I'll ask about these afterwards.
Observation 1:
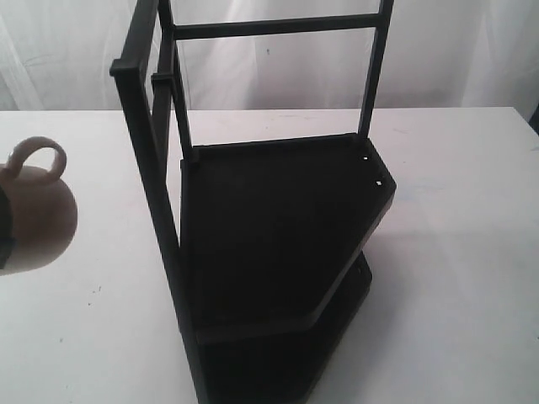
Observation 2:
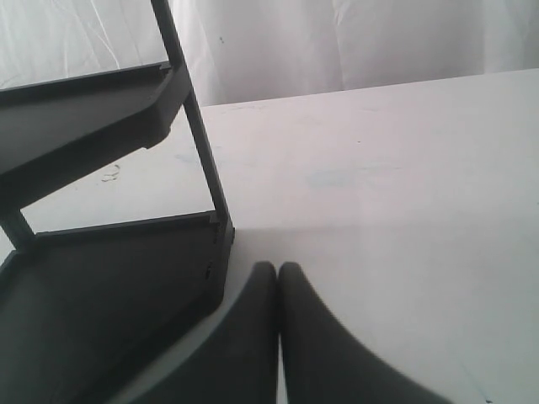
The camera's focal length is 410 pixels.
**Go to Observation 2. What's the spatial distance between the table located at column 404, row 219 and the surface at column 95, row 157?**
24.9 cm

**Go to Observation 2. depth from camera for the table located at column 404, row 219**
34.9 cm

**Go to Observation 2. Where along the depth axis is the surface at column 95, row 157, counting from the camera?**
21.0 cm

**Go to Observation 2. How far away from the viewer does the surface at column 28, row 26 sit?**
68.8 cm

